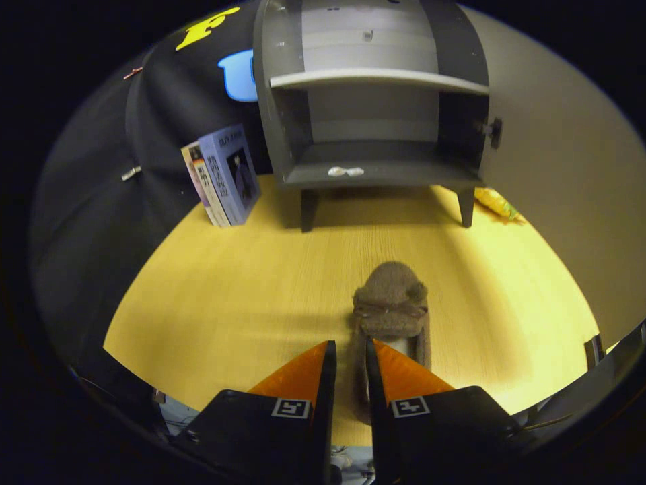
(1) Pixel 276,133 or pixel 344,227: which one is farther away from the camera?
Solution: pixel 344,227
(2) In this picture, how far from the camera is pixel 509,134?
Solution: 0.179 meters
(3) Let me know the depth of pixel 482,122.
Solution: 0.237 meters
